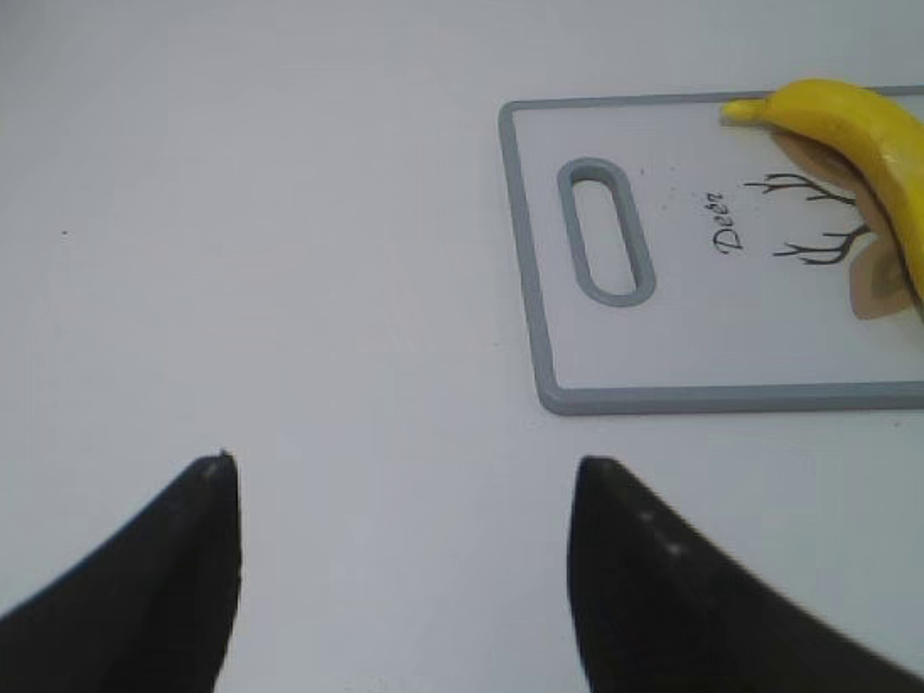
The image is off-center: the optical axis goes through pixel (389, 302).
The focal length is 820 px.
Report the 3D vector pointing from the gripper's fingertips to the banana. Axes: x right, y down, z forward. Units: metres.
(0.256, -0.129, 0.336)
